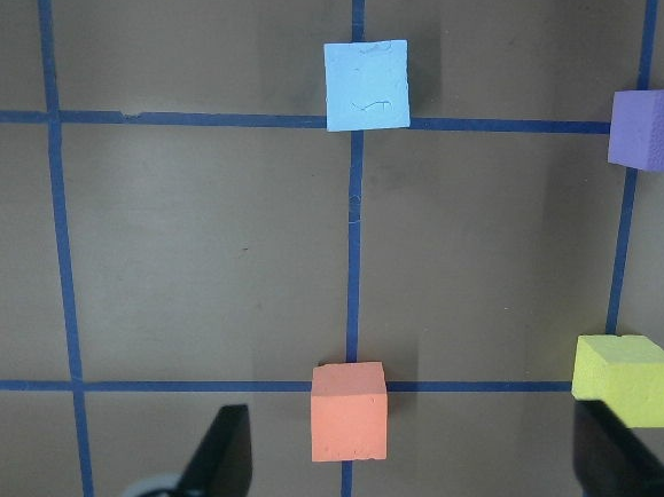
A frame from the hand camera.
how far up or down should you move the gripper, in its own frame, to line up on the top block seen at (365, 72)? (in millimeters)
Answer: 138 mm up.
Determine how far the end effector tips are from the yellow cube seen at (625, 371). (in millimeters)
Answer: 342 mm.
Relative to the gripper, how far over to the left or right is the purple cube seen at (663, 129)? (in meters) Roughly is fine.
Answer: 0.20 m to the right.
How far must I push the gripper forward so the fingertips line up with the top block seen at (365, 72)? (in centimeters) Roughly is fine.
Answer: 23 cm.
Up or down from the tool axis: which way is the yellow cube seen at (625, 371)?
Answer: Down.
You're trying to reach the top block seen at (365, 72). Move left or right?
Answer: Left.
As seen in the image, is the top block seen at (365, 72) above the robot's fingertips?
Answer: Yes.
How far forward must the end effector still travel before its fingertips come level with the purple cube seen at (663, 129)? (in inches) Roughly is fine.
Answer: 10 in.
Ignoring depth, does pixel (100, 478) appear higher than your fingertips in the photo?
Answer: No.
